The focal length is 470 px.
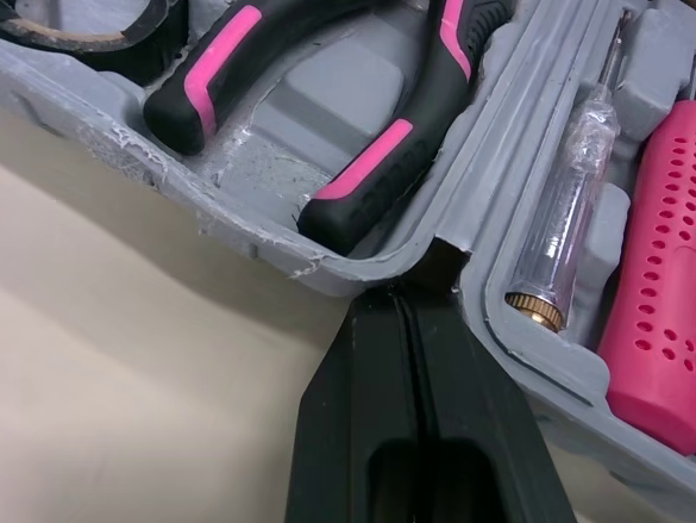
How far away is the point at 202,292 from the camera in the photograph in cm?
9.4

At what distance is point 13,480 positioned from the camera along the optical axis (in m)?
0.076

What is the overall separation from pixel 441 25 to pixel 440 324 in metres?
0.077

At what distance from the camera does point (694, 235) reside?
103 millimetres

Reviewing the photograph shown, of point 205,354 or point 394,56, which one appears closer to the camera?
point 205,354

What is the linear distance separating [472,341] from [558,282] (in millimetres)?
31

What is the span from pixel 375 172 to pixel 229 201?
29 millimetres

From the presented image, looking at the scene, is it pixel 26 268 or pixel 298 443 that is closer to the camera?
pixel 298 443

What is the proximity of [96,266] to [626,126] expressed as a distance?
136 mm

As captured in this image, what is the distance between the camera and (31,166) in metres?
0.096

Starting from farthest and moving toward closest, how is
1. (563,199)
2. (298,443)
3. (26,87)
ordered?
(563,199) → (26,87) → (298,443)

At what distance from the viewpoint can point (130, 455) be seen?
0.266 ft

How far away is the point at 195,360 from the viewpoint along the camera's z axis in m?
0.090

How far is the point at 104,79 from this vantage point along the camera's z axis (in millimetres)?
89

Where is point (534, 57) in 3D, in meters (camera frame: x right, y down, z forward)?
(0.048, -0.052, 0.117)

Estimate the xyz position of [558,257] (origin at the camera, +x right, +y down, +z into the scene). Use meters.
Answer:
(0.043, -0.001, 0.095)

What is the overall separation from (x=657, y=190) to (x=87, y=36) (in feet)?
0.437

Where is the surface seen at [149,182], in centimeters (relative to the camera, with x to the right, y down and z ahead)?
(-3.5, -1.4, 8.3)

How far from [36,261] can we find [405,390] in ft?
0.244

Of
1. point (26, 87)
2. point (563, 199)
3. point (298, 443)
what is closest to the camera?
point (298, 443)

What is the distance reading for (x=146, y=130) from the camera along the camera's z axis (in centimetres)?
9.2

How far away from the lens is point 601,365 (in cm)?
8.1
